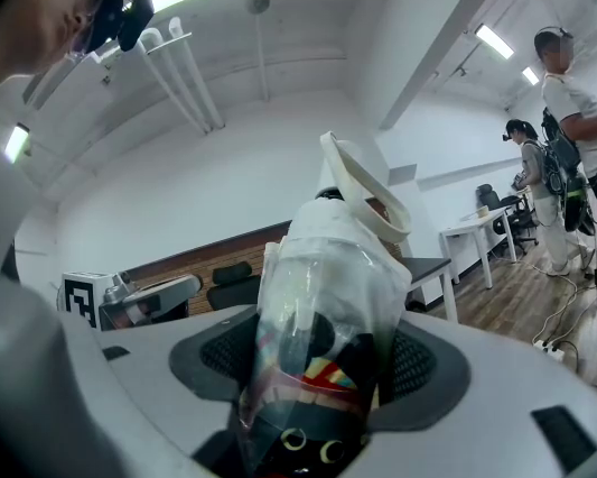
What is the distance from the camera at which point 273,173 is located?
5.635 feet

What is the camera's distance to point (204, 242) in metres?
1.656

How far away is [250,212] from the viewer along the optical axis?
66.27 inches

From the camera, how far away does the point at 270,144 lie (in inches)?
68.69

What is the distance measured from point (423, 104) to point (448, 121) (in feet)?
1.788

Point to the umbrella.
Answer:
(330, 276)

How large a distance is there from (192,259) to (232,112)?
1.856 m

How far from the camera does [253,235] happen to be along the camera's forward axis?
1.808 metres

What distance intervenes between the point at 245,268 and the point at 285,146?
53.72 inches

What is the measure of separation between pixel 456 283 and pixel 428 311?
0.689m

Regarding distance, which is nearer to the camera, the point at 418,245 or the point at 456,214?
the point at 418,245

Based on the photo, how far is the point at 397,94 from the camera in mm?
1084

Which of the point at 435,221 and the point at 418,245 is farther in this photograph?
the point at 435,221

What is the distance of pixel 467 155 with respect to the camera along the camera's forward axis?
1760 millimetres

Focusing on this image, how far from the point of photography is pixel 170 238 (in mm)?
1649

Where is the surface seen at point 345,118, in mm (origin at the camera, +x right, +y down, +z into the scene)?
(571, -1535, 1784)

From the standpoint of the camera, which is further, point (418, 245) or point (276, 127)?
point (276, 127)

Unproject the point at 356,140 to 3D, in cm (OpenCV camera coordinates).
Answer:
(68.5, -118.2, 175.4)
